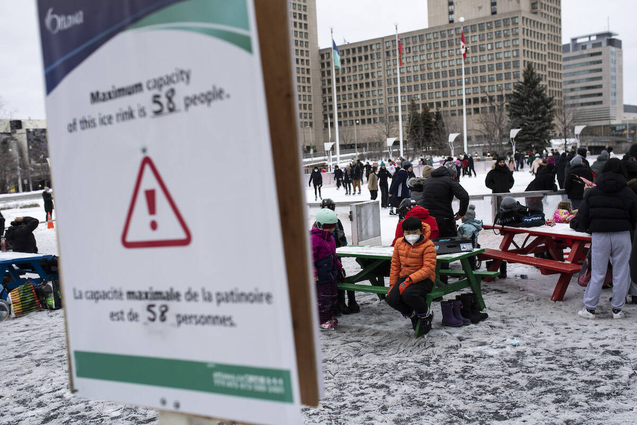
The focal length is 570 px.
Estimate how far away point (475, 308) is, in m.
6.62
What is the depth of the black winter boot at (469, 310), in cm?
653.5
